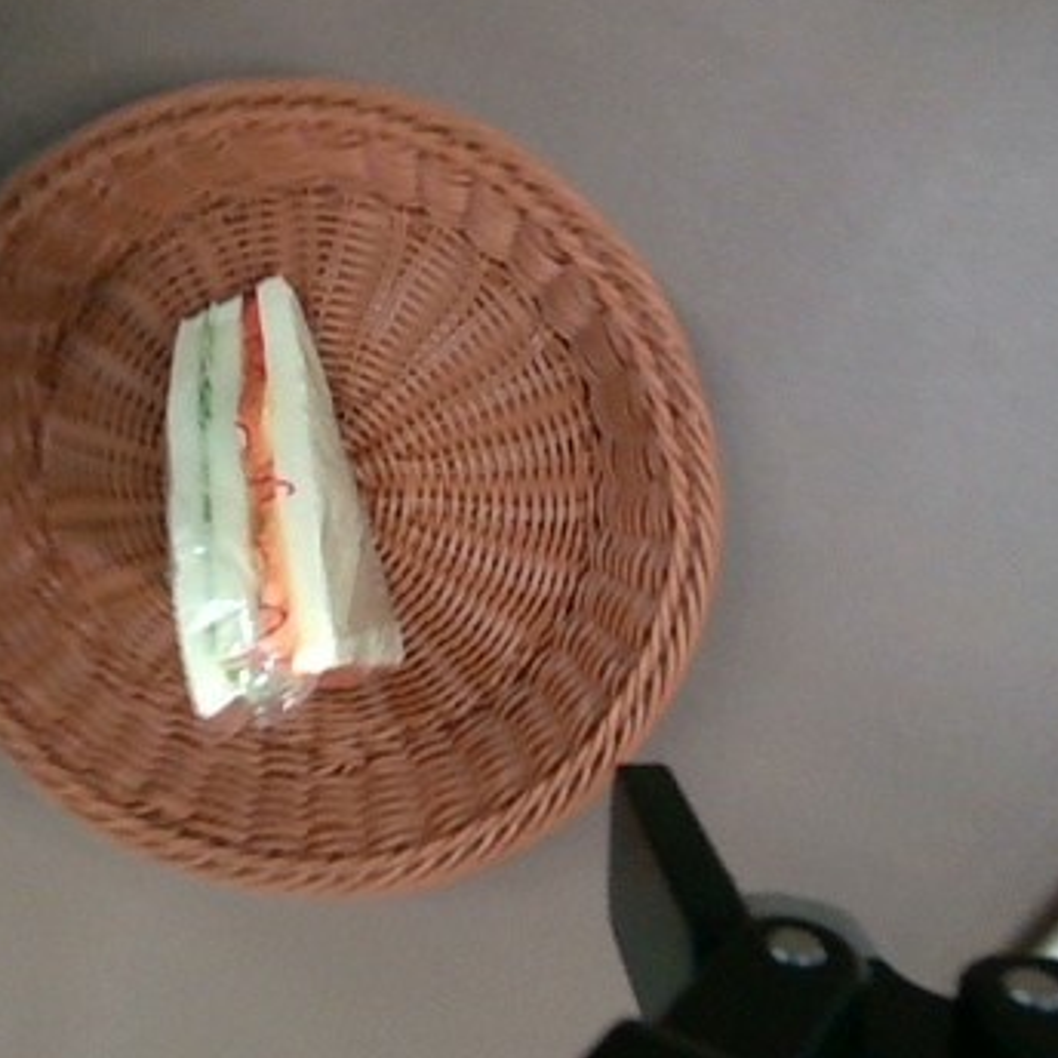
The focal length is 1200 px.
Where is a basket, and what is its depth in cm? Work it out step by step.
Location: (530, 469)
Opposite edges: (306, 81), (306, 890)
Size in the image = 890 − 81 = 809 px
Real size ≈ 29.1 cm
Depth = focal length × real size ÷ size in the image = 1200 × 29.1 ÷ 809 = 43.2 cm
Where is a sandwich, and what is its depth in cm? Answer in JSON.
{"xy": [269, 515], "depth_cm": 37.1}
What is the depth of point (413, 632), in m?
0.458
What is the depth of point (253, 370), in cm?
40.5
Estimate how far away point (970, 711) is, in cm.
45.6
